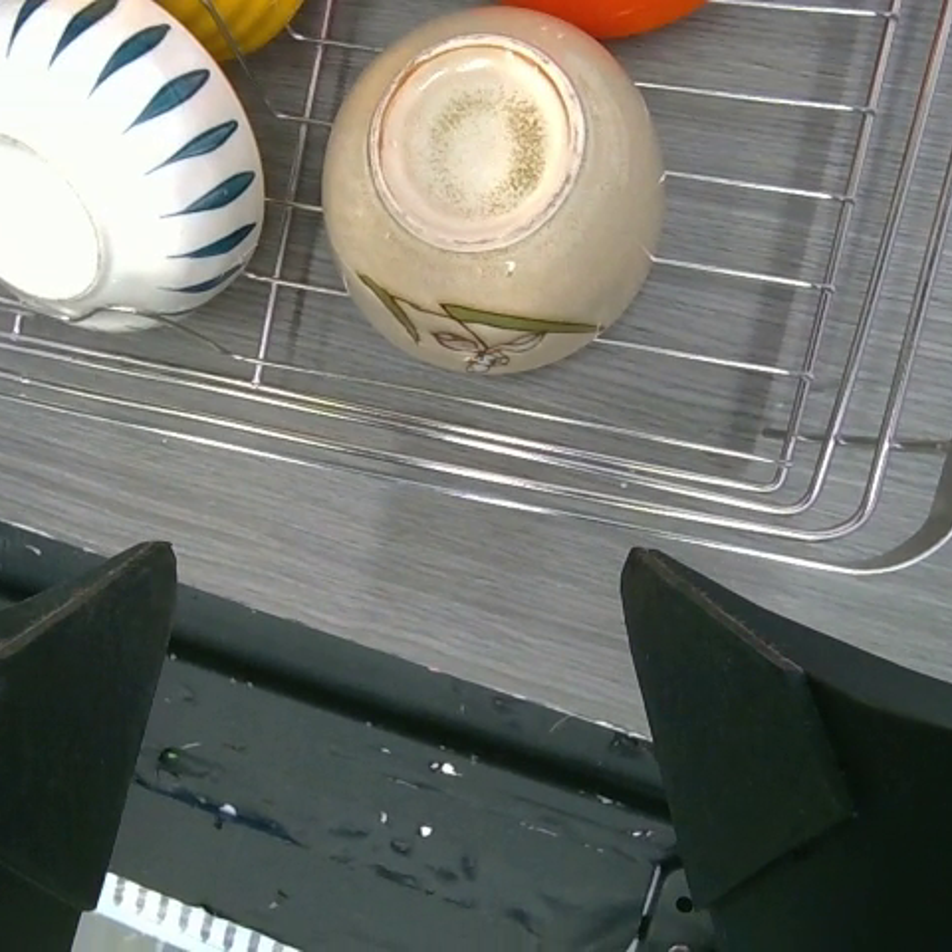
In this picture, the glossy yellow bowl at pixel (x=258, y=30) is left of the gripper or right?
left

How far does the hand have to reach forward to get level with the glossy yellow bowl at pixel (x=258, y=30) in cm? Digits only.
20.8

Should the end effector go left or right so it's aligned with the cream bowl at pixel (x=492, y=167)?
right

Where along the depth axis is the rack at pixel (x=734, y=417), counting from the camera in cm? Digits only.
28.6

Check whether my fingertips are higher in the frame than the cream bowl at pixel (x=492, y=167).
no

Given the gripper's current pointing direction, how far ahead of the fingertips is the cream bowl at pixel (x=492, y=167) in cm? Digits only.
11.9

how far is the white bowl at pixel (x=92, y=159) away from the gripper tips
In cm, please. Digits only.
15.1

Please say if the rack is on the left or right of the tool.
right

